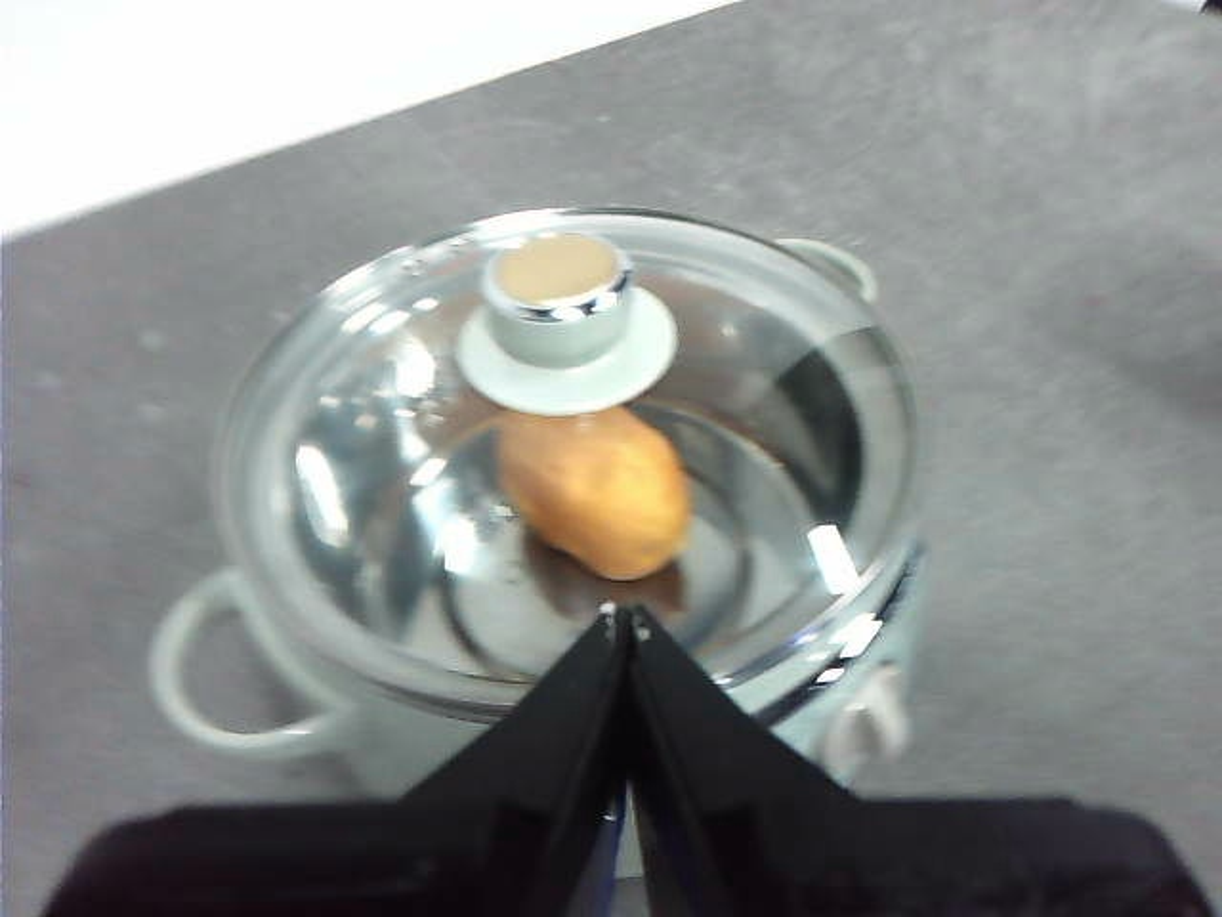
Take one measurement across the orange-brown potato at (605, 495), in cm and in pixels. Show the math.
True span ≈ 7.3 cm
Endpoints: (510, 500), (689, 491)
Apparent span = sqrt((689 - 510)^2 + (500 - 491)^2) = 179 px
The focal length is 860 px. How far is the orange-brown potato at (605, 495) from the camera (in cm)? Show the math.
Depth = focal length * true span / apparent span = 860 * 7.3 / 179 = 35.1 cm
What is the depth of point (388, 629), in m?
0.332
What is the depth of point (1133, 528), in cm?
41.7
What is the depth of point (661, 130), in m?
0.705
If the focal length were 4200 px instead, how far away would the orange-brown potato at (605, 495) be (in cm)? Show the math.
Depth = focal length * true span / apparent span = 4200 * 7.3 / 179 = 171.3 cm
